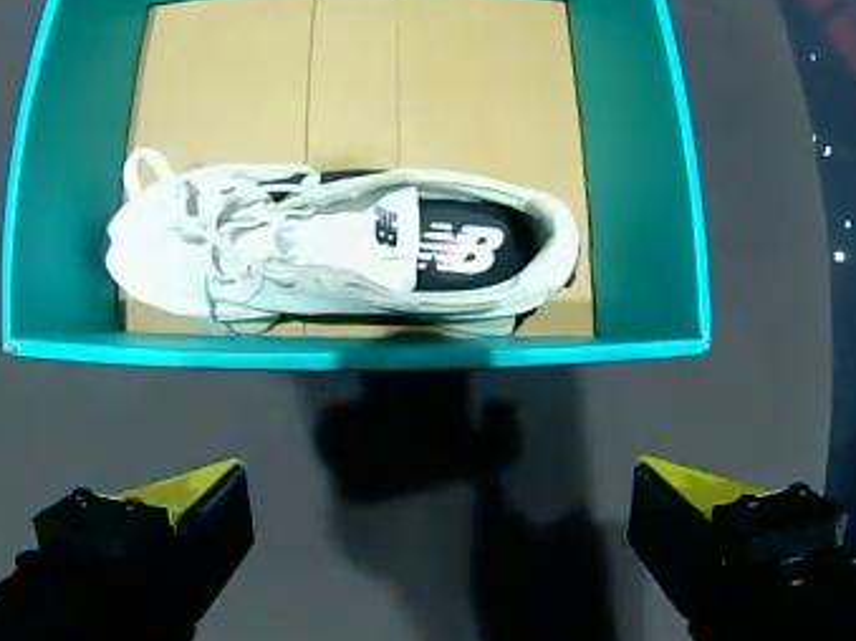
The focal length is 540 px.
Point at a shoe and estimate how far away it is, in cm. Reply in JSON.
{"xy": [236, 246], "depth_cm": 26.9}
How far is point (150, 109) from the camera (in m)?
0.354
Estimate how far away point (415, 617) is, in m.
0.351
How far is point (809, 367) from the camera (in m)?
0.422
